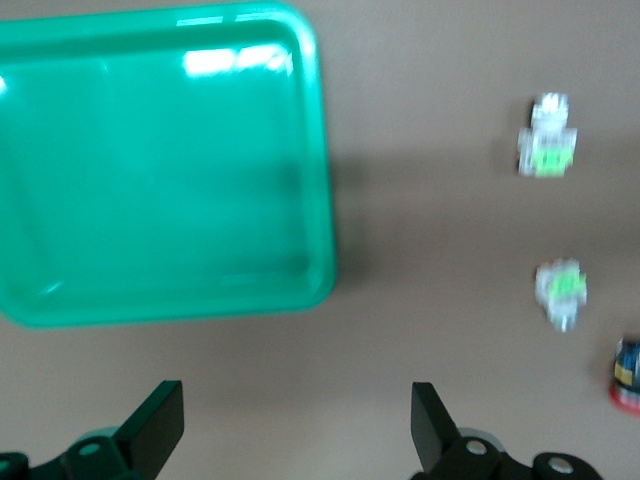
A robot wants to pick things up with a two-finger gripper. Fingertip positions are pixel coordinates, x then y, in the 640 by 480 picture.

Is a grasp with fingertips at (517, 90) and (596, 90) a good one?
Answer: No

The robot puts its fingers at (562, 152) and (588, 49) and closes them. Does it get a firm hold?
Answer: No

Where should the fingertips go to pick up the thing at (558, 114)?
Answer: [[512, 133], [582, 137]]

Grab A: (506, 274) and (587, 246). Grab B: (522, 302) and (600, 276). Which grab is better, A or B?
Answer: B

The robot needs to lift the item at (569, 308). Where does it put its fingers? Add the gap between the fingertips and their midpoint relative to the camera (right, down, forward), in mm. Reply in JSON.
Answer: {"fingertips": [[527, 299], [589, 295]], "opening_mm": 66, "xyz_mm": [250, 56, 409]}

